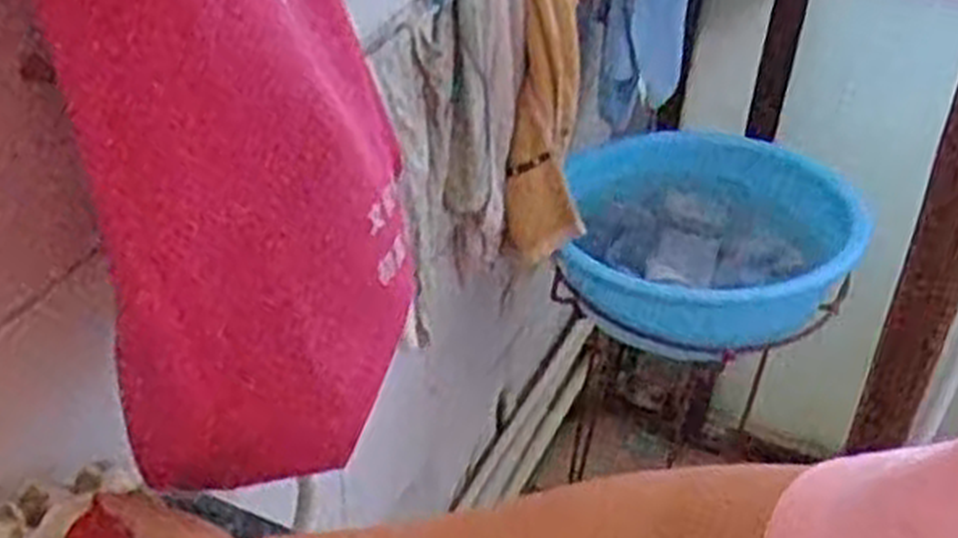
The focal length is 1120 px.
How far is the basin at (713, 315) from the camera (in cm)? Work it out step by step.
Edges: (557, 254), (865, 252)
Real span: about 34.6 cm
Apparent span = sqrt((865 - 557)^2 + (254 - 252)^2) = 308 px
Depth = focal length * real span / apparent span = 1120 * 34.6 / 308 = 125.8 cm
